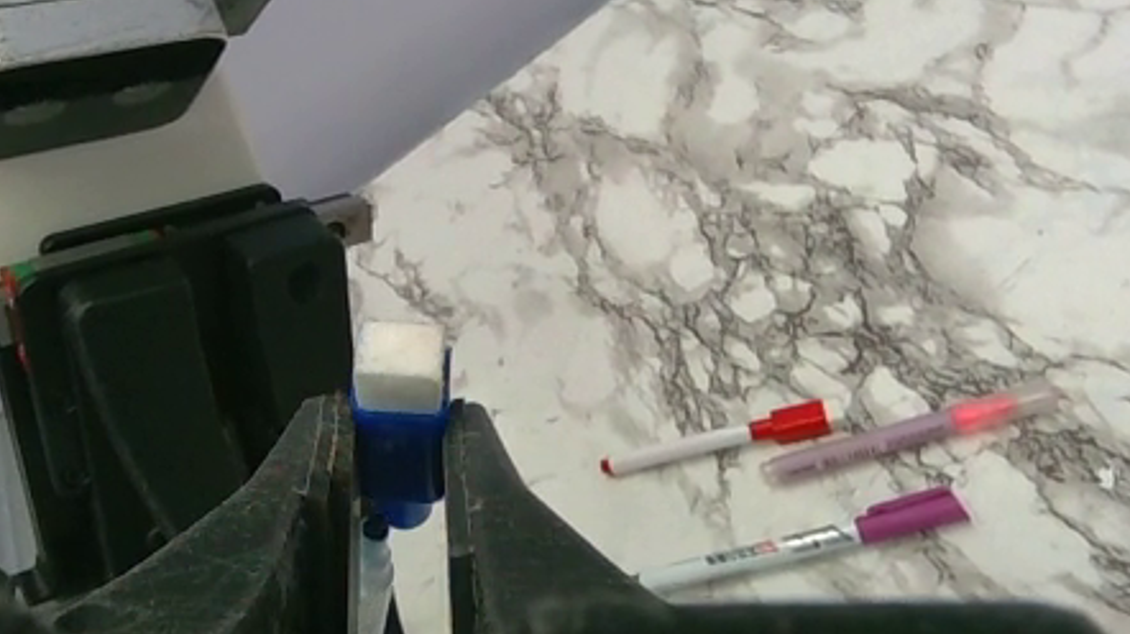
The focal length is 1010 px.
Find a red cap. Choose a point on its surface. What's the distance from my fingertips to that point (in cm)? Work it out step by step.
Where the fingertips would meet: pixel (403, 425), depth ≈ 14.9 cm
Red cap: pixel (788, 425), depth ≈ 44.3 cm
Forward = object depth - fingertip depth = 44.3 - 14.9 = 29.4 cm
Right of the fingertips ≈ 15.9 cm
Down from the fingertips ≈ 3.9 cm
Total distance = √(forward² + right² + down²) = √(29.4² + 15.9² + 3.9²) = 33.7 cm
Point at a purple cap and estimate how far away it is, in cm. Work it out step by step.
Location: (926, 510)
Opposite edges: (858, 527), (960, 502)
Size in pixels = √((960 - 858)² + (527 - 502)²) = 105 px
Real size ≈ 3.9 cm
Depth = focal length · real size / size in pixels = 1010 · 3.9 / 105 = 37.5 cm
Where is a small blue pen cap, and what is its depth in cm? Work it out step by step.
Location: (402, 361)
Opposite edges: (356, 425), (446, 425)
Size in pixels = 446 - 356 = 90 px
Real size ≈ 1.2 cm
Depth = focal length · real size / size in pixels = 1010 · 1.2 / 90 = 13.5 cm
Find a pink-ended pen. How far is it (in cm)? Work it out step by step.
Location: (1034, 400)
Opposite edges: (768, 472), (1059, 392)
Size in pixels = √((1059 - 768)² + (472 - 392)²) = 302 px
Real size ≈ 11.8 cm
Depth = focal length · real size / size in pixels = 1010 · 11.8 / 302 = 39.5 cm
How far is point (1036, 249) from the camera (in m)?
0.45
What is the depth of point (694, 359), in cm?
50.2
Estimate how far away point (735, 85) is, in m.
0.61
